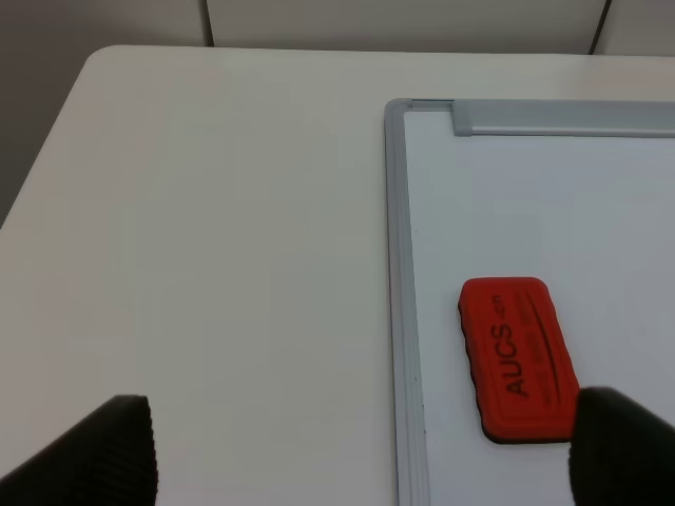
If you want to line up with the whiteboard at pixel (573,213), is it a left or a right move? right
Along the tool's pointing axis, how far past the tip is the whiteboard? approximately 36.7 centimetres
What's the approach distance from the fingertips to the red eraser? approximately 20.9 centimetres
I need to line up with the red eraser. How far sideways? right 10.3 centimetres
